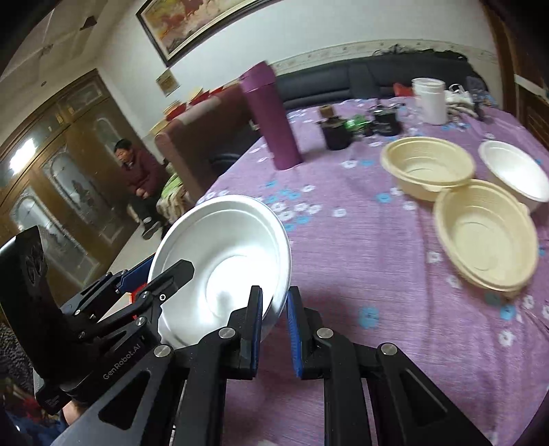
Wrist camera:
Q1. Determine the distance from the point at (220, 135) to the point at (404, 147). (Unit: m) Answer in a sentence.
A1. A string stretched from the point at (220, 135) to the point at (404, 147) would measure 1.489 metres.

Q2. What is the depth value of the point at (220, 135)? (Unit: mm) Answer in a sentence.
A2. From the lens, the point at (220, 135) is about 1466 millimetres away.

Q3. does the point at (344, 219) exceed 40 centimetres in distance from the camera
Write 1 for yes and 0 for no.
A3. 0

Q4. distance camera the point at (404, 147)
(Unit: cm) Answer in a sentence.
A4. The distance between the lens and the point at (404, 147) is 26.9 centimetres.

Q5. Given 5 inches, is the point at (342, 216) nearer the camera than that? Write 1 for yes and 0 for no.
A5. 0

